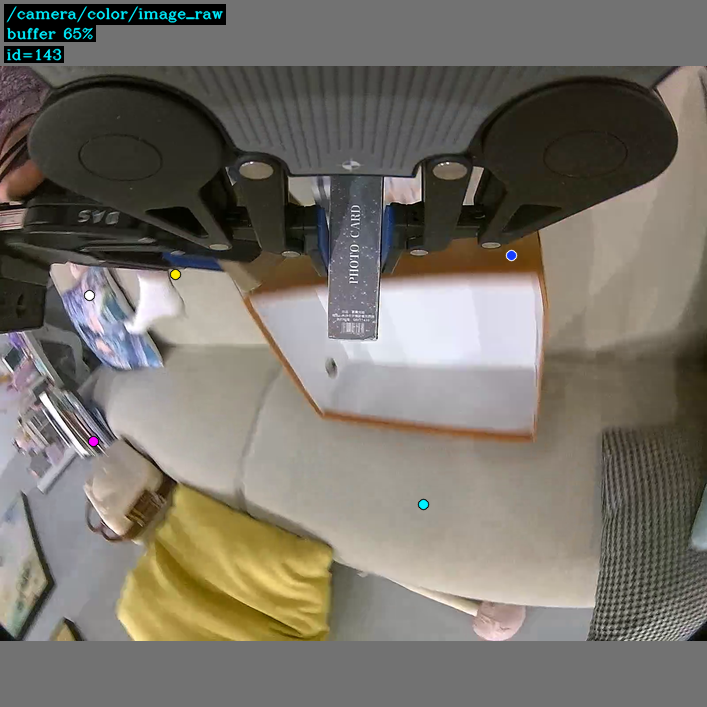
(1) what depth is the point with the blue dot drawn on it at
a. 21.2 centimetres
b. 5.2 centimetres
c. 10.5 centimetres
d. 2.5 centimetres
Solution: a
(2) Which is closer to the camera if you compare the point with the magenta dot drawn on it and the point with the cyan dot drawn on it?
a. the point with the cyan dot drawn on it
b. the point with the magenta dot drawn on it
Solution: a
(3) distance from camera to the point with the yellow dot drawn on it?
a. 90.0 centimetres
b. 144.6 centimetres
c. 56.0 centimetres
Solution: c
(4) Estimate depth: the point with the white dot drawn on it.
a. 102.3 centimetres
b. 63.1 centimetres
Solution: b
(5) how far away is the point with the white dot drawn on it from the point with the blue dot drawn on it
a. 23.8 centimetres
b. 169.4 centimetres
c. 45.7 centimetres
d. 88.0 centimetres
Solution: d
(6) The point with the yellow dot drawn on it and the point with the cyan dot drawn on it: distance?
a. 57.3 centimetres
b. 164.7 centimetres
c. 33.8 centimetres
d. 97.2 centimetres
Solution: a
